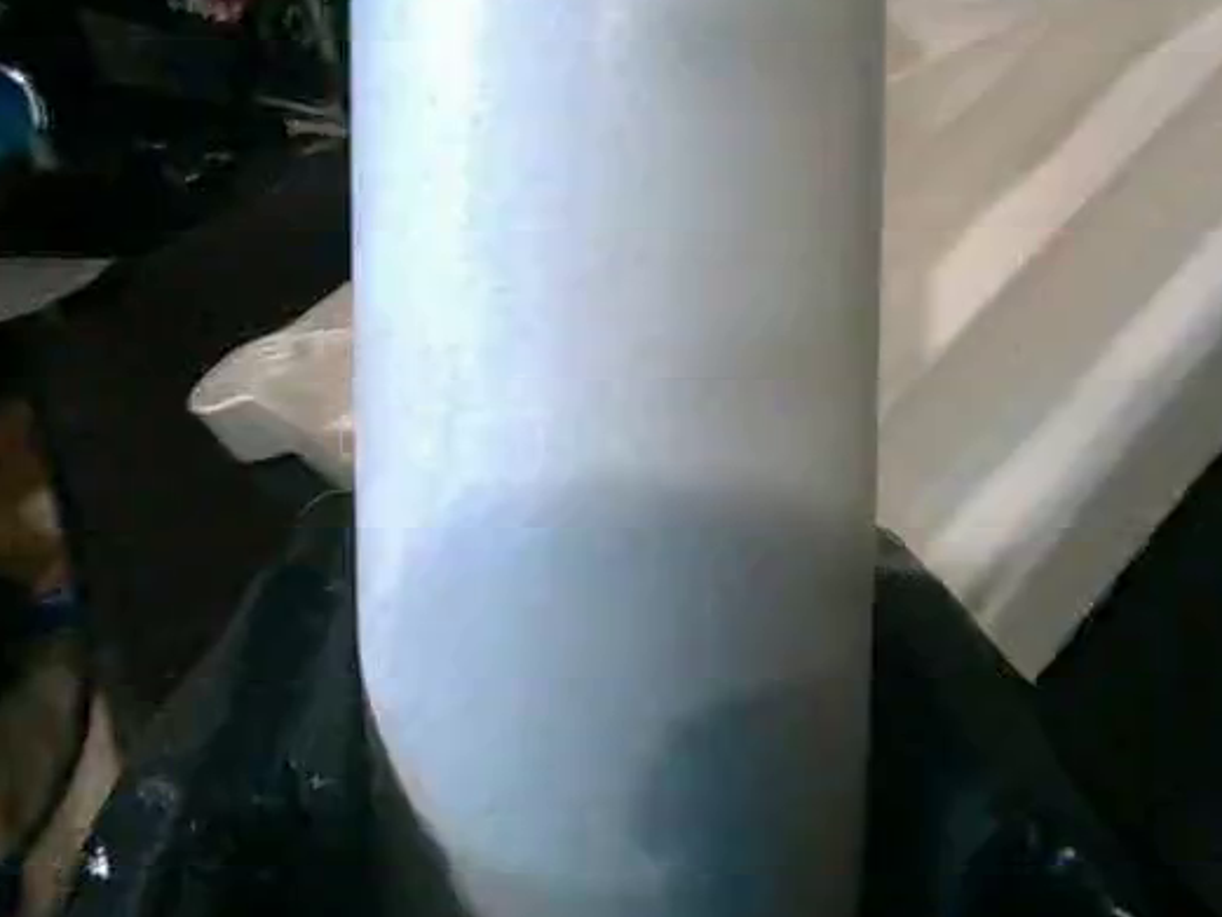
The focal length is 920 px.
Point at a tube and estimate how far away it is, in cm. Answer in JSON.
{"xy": [618, 90], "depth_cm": 6.0}
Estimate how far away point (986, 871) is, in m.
0.061
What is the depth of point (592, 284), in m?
0.062
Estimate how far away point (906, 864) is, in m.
0.068
